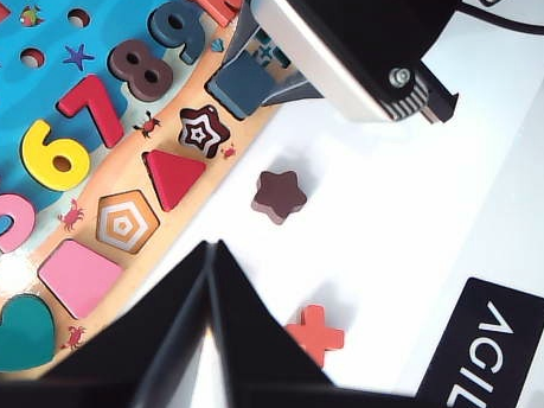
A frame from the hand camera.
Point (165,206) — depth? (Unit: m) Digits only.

0.306

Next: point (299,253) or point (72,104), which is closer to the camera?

point (72,104)

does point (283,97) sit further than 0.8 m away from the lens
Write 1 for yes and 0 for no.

0

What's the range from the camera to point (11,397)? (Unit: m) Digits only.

0.061

